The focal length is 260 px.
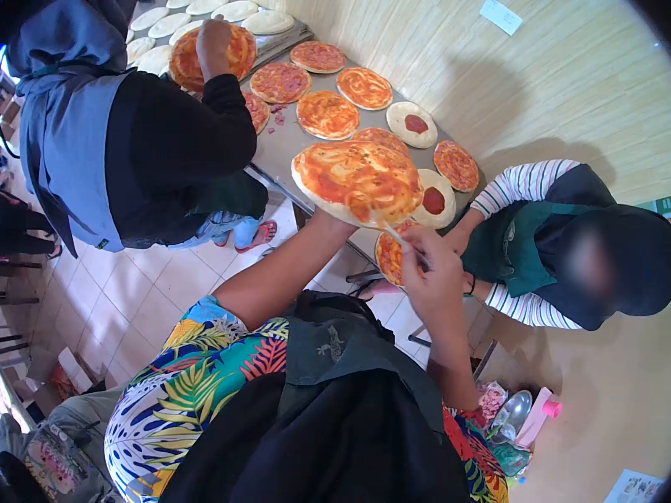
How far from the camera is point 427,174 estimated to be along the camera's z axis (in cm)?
77.4

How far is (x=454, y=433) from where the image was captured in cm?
20.4

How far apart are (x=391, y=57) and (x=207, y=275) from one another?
1302 millimetres

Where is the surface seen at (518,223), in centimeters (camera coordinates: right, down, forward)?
(43.9, -7.3, 50.5)

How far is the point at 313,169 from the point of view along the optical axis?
34.1 cm

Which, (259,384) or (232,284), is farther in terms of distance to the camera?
(232,284)

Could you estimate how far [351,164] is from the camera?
1.225ft

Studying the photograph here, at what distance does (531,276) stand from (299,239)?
0.547m

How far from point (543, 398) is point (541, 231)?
34.99 inches

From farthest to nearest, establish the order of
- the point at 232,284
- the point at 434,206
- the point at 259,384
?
the point at 434,206, the point at 232,284, the point at 259,384

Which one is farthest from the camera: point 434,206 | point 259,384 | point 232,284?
point 434,206

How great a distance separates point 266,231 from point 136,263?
2.692 ft

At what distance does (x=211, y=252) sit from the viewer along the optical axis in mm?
1286

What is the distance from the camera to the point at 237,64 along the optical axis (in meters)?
0.428

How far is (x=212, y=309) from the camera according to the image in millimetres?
305

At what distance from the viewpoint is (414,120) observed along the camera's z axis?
0.797 m

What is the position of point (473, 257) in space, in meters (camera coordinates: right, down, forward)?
(0.451, 0.017, 0.758)

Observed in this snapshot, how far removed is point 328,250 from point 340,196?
2.89 inches

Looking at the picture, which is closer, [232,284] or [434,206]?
[232,284]

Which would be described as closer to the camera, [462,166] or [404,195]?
[404,195]

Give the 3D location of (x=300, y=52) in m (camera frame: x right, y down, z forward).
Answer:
(-0.128, -0.750, 0.748)

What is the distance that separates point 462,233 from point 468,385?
0.445 meters

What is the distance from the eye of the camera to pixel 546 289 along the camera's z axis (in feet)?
1.552
